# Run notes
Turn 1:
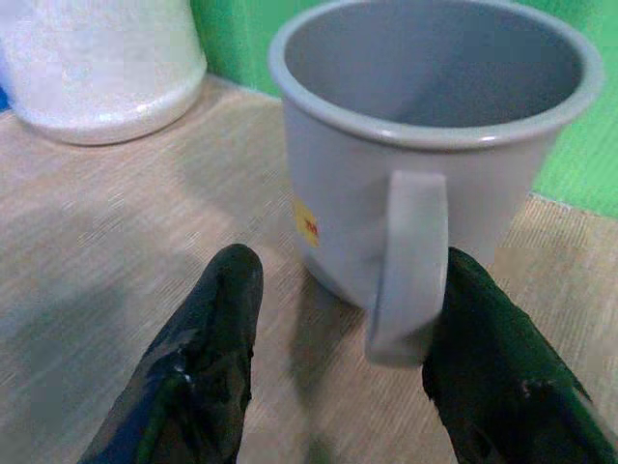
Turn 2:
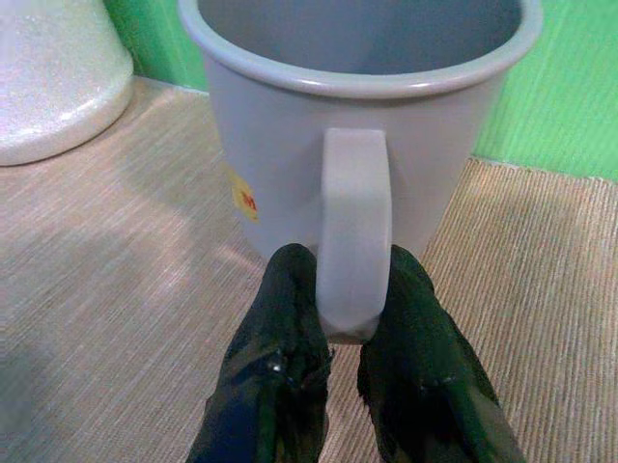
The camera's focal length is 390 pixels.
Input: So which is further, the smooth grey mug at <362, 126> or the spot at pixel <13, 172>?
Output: spot at pixel <13, 172>
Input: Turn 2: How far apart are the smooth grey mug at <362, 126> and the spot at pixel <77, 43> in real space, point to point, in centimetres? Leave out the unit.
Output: 15.9
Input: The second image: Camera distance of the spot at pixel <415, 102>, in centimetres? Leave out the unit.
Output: 7.7
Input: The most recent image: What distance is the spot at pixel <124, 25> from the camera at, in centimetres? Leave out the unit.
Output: 21.3
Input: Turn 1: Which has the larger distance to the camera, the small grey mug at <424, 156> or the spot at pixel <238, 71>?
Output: spot at pixel <238, 71>
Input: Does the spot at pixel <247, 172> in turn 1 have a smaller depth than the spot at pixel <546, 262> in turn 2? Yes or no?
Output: no
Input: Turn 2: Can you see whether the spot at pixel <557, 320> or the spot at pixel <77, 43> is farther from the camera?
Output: spot at pixel <77, 43>
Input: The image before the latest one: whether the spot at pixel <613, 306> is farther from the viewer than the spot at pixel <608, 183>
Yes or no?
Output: no
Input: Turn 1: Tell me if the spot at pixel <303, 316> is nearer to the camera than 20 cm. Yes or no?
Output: yes
